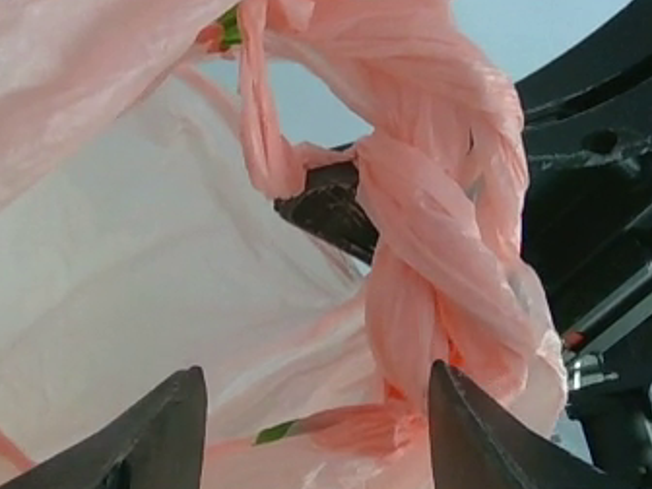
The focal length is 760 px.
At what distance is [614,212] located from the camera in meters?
0.202

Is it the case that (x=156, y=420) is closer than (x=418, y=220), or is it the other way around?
(x=156, y=420)

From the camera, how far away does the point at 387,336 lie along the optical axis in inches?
6.41

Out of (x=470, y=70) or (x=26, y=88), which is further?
(x=470, y=70)

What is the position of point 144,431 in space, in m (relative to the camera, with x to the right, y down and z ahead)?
(-0.025, 0.026, 0.104)

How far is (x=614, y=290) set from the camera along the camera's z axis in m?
0.202

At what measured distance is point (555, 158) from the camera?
0.189 m

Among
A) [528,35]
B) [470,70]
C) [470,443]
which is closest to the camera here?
[470,443]

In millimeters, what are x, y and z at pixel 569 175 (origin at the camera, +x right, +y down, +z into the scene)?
(66, -18, 207)

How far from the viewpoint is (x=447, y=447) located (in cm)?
12.8

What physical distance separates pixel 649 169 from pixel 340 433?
107 mm

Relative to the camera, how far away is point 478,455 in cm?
10.4

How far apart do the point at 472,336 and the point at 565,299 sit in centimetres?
6.5

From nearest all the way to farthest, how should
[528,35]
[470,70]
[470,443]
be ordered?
[470,443], [470,70], [528,35]

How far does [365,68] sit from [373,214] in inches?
1.19

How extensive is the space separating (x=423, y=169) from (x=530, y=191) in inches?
2.62

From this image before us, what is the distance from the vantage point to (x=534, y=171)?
0.634 ft

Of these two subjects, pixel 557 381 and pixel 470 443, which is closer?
pixel 470 443

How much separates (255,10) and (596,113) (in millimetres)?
95

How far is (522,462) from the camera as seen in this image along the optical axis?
9.5cm

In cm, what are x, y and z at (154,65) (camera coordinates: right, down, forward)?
(-2.9, -3.0, 13.0)

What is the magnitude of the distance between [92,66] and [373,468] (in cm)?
9.6

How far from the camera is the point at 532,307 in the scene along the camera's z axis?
6.14 inches
